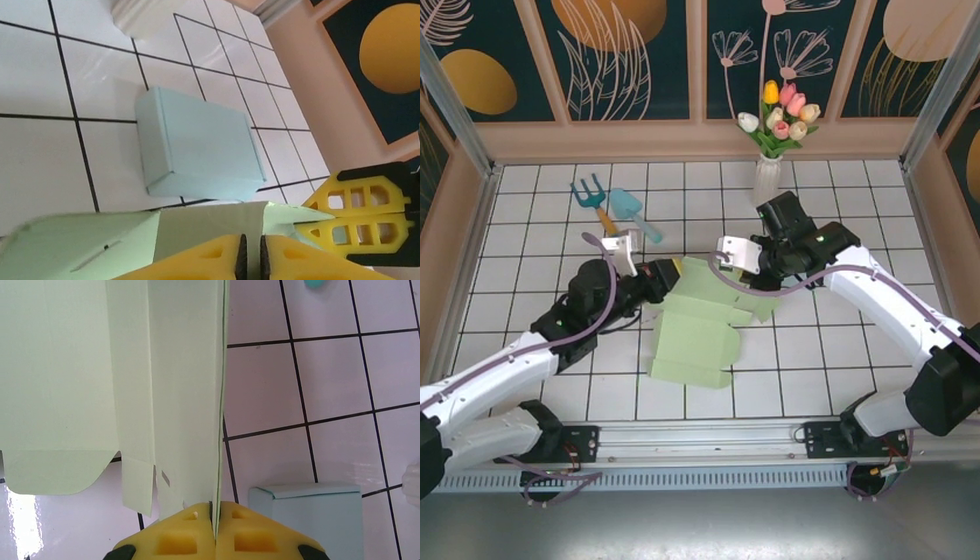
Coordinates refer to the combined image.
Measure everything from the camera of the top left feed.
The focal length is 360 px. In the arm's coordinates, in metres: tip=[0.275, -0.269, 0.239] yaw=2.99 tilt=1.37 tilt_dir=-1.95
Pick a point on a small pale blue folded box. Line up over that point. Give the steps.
Small pale blue folded box: pixel (198, 142)
Going straight down, the gripper lands at: (248, 253)
Error right in the image ≈ 0.107 m (measured in the arm's xy plane; from this camera angle, the point appears left of the landing spot)
Error up in the image ≈ 0.224 m
Image right, in the arm's axes = (cos(yaw), sin(yaw)) = (cos(2.99), sin(2.99)) = (-0.989, 0.151)
Image up, in the arm's axes = (-sin(yaw), cos(yaw)) = (-0.151, -0.989)
Move = error right * image right + error up * image up = 0.107 * (-0.989, 0.151) + 0.224 * (-0.151, -0.989) = (-0.140, -0.205) m
Target = tip + move = (0.275, -0.269) + (-0.140, -0.205) = (0.135, -0.474) m
Distance to move = sqrt((-0.140)^2 + (-0.205)^2) = 0.248 m
Lined up already (within 0.02 m)? 0.248 >= 0.02, so no
